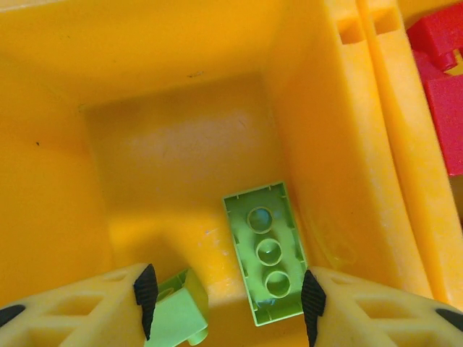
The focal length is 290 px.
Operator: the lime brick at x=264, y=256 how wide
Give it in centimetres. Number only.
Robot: 3.2
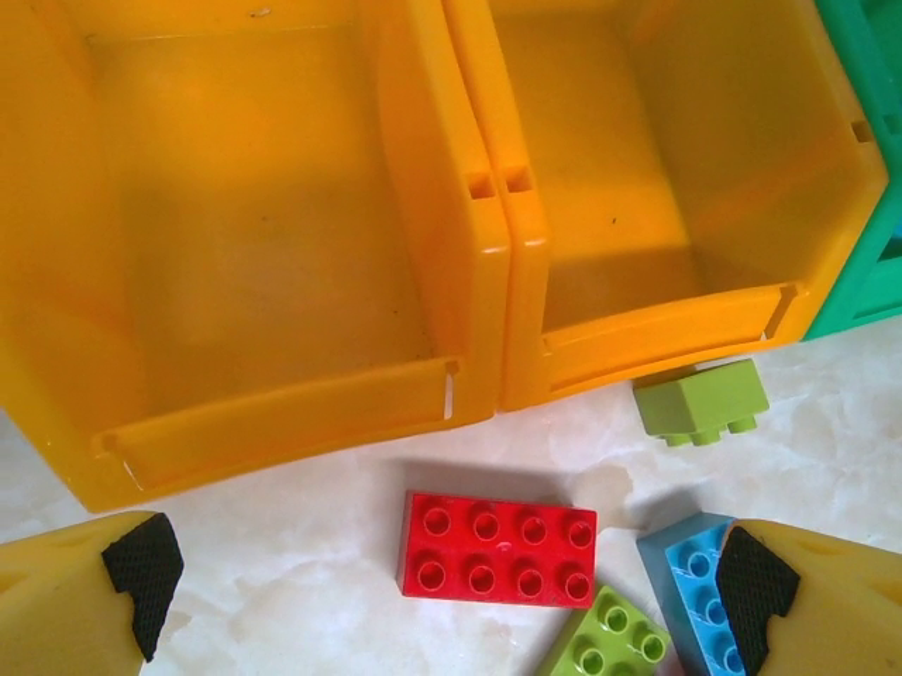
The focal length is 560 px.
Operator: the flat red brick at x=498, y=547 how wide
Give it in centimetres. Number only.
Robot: 3.2
